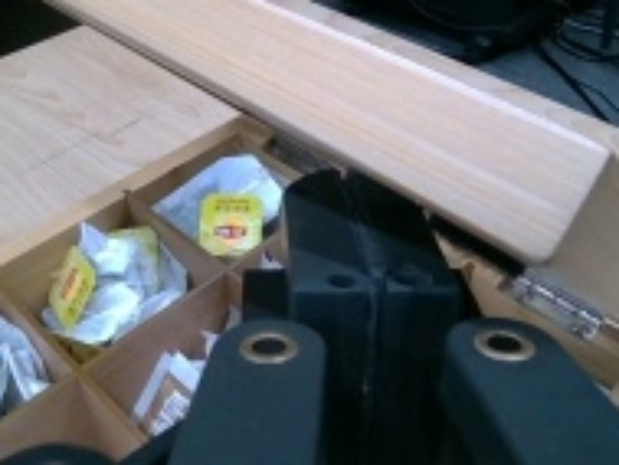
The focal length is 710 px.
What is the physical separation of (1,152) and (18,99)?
2.55 inches

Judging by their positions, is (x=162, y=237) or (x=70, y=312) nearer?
(x=70, y=312)

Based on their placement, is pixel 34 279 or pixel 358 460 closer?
pixel 358 460

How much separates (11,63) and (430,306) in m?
0.554

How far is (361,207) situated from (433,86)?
2.9 cm

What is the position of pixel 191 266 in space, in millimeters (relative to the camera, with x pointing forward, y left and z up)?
(304, 51, -14)

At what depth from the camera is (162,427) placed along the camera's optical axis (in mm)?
259

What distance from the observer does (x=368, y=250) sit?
0.088 m

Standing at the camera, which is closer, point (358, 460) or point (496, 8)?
point (358, 460)

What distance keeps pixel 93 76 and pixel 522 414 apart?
0.524 meters

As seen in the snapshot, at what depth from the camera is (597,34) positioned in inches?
76.82

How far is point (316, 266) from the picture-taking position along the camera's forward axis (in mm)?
84

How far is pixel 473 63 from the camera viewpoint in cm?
180.1

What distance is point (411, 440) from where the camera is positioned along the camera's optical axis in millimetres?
85

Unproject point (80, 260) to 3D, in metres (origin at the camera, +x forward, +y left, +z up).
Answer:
(0.296, 0.096, -0.011)

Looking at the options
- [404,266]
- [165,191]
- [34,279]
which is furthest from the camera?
[165,191]

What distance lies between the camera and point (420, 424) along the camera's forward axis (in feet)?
0.277

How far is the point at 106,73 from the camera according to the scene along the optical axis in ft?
1.768

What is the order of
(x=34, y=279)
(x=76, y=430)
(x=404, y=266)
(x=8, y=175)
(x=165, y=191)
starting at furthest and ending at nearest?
(x=8, y=175) → (x=165, y=191) → (x=34, y=279) → (x=76, y=430) → (x=404, y=266)

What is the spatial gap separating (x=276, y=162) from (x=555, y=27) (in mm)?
1843

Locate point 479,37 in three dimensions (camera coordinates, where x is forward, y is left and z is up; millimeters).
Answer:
(1767, -426, 490)

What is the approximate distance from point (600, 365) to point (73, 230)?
0.214 meters

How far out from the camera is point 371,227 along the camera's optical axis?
0.093 meters
